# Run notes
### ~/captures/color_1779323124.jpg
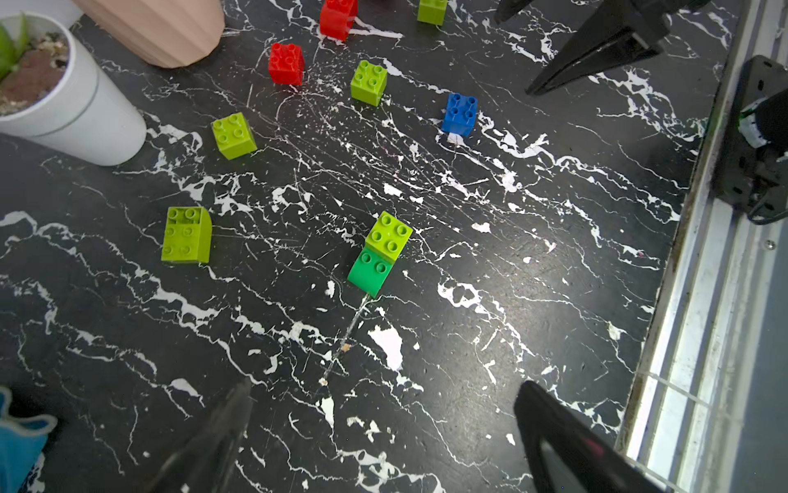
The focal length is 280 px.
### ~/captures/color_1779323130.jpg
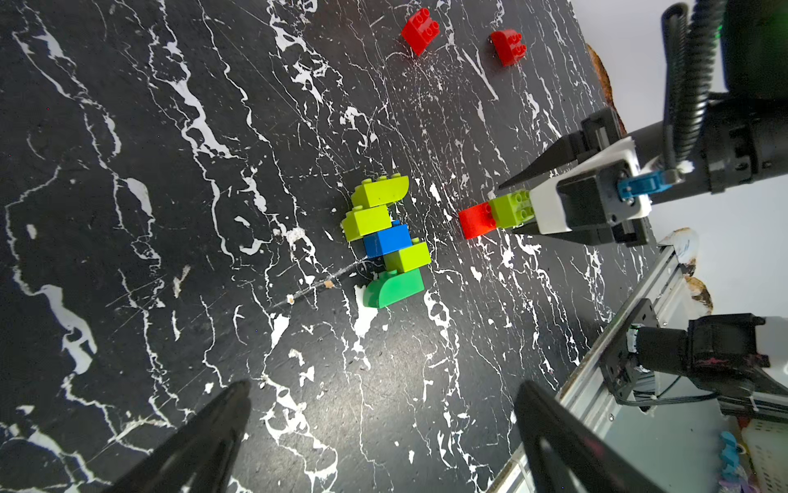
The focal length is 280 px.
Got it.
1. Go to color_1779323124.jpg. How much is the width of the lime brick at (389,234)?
3.1 cm
